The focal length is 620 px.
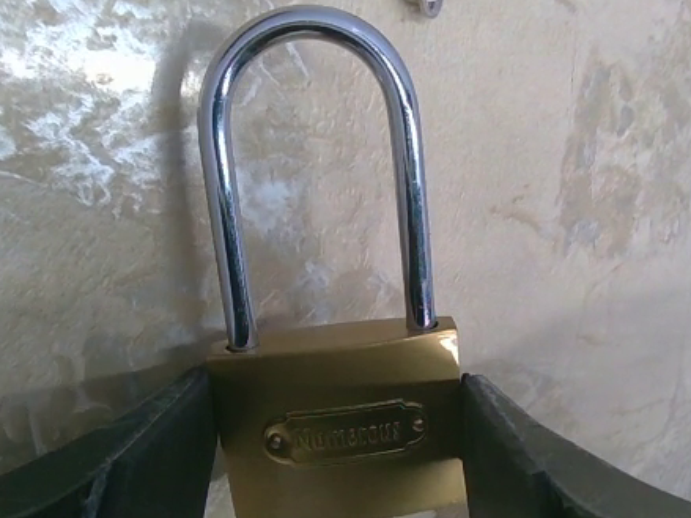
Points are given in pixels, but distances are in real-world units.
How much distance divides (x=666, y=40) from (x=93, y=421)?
28.4cm

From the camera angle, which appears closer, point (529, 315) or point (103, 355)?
point (103, 355)

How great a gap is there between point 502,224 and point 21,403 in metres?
0.162

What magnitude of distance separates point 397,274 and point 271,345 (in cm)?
6.4

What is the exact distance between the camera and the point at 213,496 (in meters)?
0.159

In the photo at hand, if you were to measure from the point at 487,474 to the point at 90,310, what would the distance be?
88 mm

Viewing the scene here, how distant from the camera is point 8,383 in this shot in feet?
0.404

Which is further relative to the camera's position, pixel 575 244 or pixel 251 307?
pixel 575 244

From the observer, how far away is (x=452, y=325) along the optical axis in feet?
0.450

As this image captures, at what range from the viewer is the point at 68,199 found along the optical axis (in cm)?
12.5

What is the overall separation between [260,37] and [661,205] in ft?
0.841

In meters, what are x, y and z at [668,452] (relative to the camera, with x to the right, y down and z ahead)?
(0.212, 0.127, 0.386)

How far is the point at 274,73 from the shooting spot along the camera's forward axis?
150 millimetres

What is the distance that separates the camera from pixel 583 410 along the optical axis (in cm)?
29.2

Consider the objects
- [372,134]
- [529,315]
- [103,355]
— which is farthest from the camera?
[529,315]

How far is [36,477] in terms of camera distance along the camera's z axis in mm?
84

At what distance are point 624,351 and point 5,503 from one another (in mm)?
302

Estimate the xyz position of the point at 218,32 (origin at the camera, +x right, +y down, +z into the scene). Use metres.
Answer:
(-0.028, -0.050, 0.139)

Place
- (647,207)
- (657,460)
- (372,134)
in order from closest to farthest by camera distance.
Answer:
(372,134)
(647,207)
(657,460)

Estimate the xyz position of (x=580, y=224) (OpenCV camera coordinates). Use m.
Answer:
(0.100, -0.015, 0.257)

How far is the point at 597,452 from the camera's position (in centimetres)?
31.2

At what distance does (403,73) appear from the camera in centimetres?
12.7

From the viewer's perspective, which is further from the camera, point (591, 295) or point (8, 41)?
point (591, 295)
